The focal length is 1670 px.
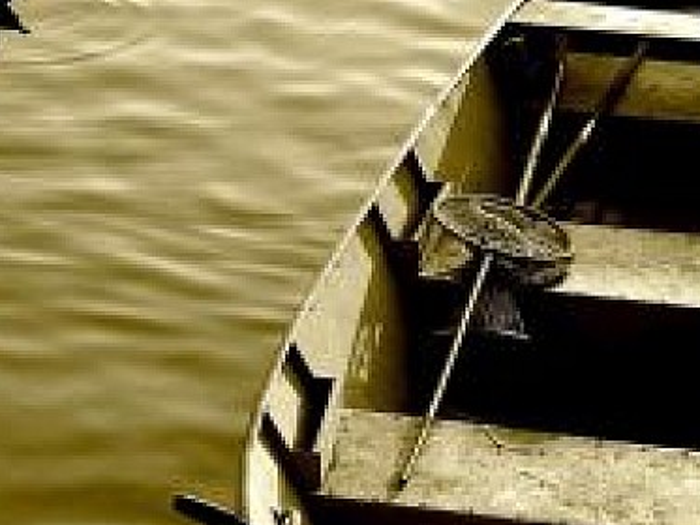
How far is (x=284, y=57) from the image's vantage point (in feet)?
41.2

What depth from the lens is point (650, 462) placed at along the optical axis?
22.8 feet

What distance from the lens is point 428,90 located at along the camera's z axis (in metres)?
12.2

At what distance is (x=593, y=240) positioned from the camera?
875 cm

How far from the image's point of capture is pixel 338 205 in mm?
10598

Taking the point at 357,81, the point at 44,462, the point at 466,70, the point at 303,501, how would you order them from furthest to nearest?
the point at 357,81 → the point at 466,70 → the point at 44,462 → the point at 303,501

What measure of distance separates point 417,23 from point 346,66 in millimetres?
1130

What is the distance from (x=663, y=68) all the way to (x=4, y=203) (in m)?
4.10

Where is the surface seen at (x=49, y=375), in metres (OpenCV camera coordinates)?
(-1.55, 0.59, 8.58)

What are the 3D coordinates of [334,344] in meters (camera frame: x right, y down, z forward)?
(-0.07, 0.36, 7.35)

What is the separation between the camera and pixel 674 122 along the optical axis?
1050 centimetres

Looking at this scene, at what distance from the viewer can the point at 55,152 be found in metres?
10.9

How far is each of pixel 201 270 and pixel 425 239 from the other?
5.73 ft

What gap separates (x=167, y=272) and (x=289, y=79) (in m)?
2.99

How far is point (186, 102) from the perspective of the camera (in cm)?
1172

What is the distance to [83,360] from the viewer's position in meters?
8.73

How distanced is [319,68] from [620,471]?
615cm

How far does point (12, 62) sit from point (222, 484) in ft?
16.8

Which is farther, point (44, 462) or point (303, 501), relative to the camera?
point (44, 462)

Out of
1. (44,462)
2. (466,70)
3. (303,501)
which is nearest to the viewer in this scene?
(303,501)

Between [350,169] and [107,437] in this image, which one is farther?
[350,169]

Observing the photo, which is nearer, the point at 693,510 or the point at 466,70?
the point at 693,510

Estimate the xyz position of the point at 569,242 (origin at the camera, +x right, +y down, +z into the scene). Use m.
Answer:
(1.10, -0.10, 8.48)
